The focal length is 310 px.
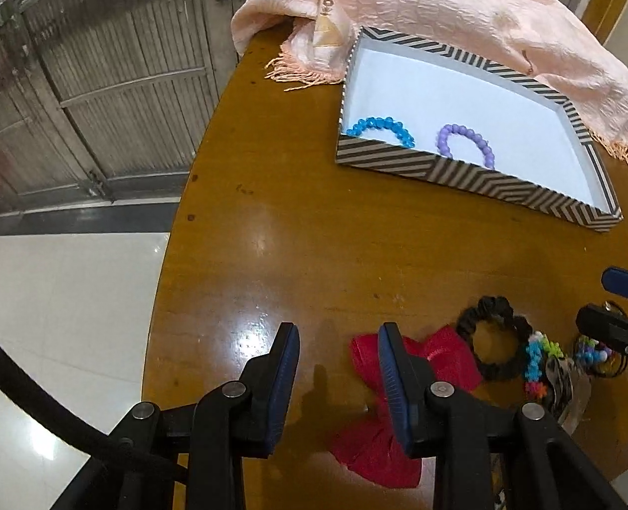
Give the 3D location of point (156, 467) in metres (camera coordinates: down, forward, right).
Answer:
(0.049, 0.052, -0.038)

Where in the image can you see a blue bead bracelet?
[380, 124]

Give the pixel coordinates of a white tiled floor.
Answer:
(41, 317)

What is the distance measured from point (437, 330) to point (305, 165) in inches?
6.77

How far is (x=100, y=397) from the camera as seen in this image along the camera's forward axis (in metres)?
0.861

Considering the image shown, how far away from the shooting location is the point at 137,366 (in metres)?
0.933

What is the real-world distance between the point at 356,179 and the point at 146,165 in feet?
3.618

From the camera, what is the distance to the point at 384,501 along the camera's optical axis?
0.147 meters

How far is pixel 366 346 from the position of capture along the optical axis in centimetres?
17.3

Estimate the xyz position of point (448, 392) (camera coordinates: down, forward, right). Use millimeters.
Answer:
(37, 71, 36)

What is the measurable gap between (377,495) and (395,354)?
13.4 cm

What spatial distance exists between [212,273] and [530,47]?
54.5 cm

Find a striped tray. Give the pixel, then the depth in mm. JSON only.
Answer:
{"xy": [445, 171], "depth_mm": 230}

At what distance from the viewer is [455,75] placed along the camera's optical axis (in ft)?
1.080

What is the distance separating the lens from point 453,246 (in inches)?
8.92

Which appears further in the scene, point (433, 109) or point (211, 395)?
point (433, 109)

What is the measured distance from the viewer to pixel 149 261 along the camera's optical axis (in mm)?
1100

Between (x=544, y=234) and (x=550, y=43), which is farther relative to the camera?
(x=550, y=43)

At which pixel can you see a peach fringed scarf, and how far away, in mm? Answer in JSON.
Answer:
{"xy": [440, 3], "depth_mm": 276}

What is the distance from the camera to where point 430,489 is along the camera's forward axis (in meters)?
0.148

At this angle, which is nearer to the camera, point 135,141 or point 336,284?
point 336,284

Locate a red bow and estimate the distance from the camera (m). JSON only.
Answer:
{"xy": [450, 360], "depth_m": 0.168}

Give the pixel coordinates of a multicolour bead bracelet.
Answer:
(537, 357)
